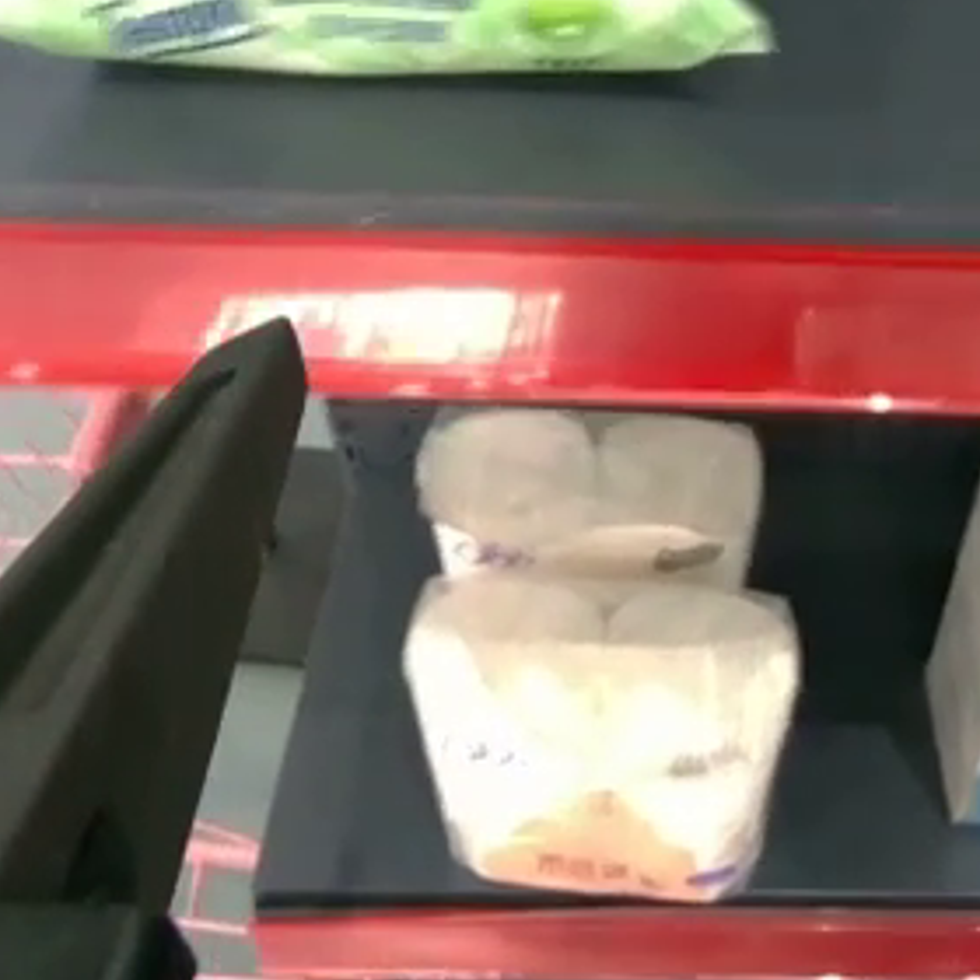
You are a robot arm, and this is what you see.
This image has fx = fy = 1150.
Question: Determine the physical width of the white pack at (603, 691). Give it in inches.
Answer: 5.9 inches

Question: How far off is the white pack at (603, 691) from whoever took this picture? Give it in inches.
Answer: 18.4 inches

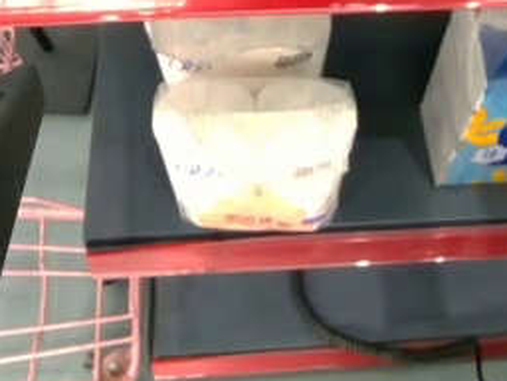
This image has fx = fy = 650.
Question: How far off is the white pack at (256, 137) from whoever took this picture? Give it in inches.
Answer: 20.2 inches

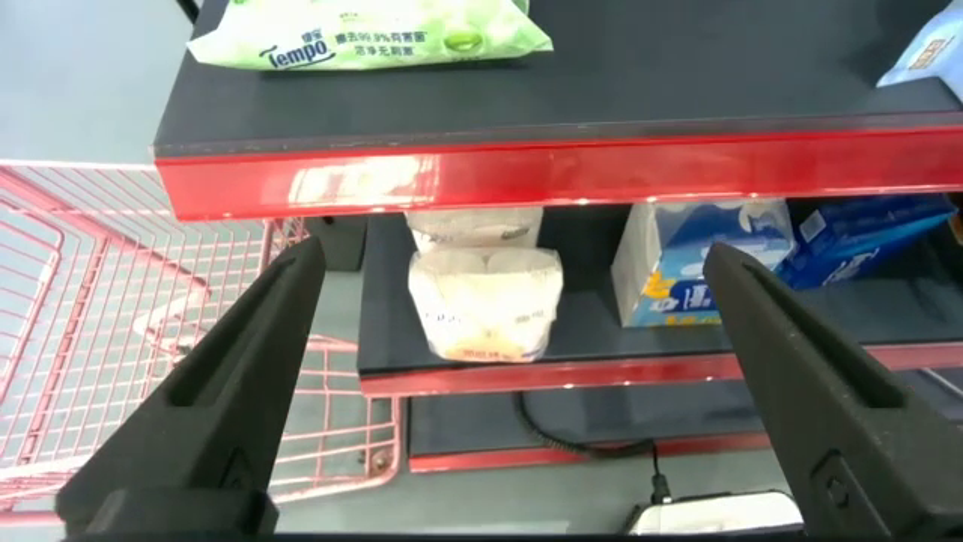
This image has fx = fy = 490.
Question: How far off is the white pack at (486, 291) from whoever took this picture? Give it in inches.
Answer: 20.3 inches

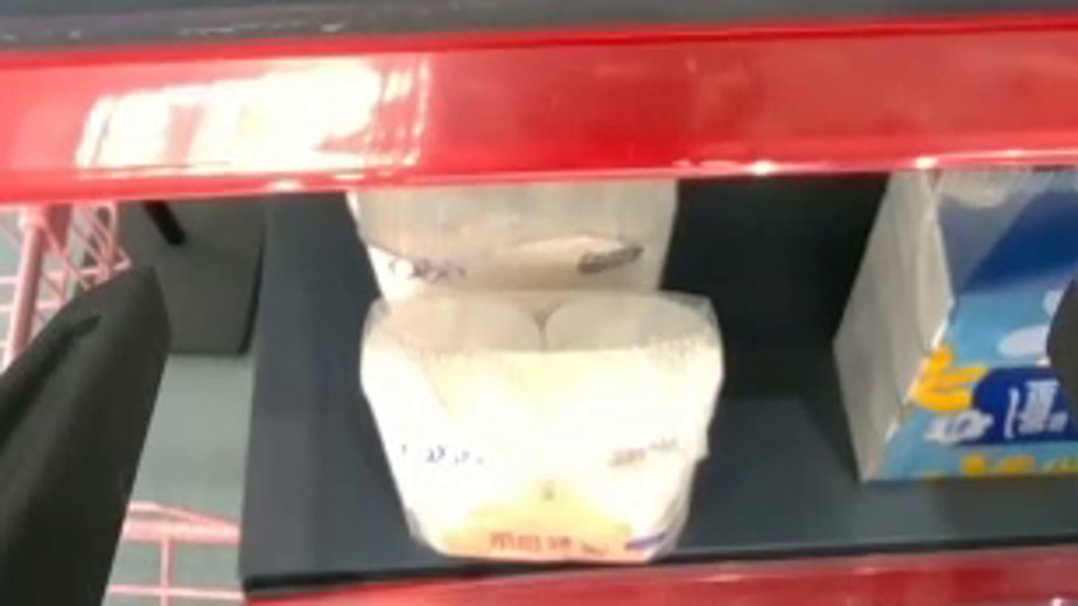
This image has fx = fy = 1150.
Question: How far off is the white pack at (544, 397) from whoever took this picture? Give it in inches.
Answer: 20.2 inches

